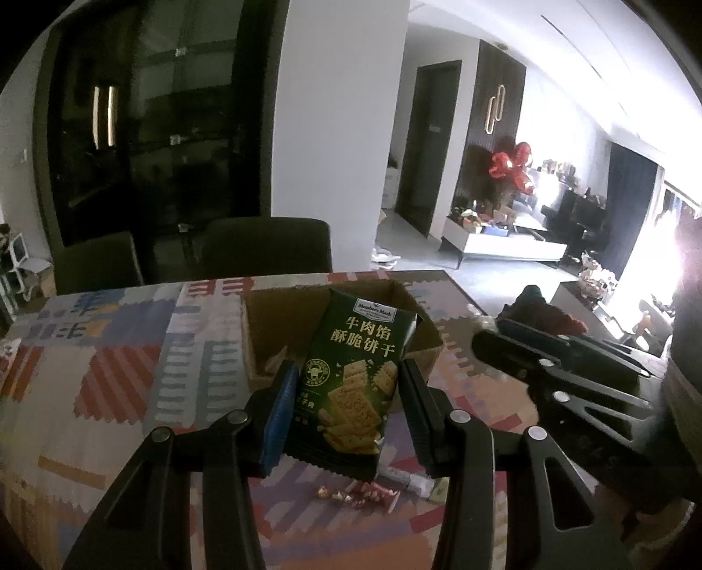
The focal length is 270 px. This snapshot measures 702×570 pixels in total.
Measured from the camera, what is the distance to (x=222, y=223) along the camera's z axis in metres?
0.67

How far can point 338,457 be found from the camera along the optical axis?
0.10 metres

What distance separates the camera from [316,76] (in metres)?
0.94

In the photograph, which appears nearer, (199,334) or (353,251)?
(199,334)

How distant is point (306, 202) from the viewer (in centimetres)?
133.2

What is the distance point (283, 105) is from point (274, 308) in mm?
1110

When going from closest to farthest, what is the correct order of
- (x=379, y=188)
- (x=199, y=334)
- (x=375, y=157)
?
(x=199, y=334) < (x=375, y=157) < (x=379, y=188)

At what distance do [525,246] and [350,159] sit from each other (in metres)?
2.34

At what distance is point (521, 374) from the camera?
0.354 feet

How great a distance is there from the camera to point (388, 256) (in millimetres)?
1866

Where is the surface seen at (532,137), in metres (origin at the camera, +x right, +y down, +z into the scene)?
(2.023, -1.765, 2.040)

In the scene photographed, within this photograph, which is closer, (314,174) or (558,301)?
(314,174)

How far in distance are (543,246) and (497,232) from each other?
980 mm

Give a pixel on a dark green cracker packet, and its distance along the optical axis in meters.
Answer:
(351, 377), 0.114 meters

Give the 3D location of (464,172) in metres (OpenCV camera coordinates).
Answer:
(1.138, -1.220, 2.244)

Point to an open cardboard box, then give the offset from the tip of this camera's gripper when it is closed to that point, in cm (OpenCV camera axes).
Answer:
(263, 333), offset (-12.7, 1.9, 26.4)

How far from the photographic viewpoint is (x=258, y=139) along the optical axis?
1.11 m

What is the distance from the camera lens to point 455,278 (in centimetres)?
225.7

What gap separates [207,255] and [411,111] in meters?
3.38
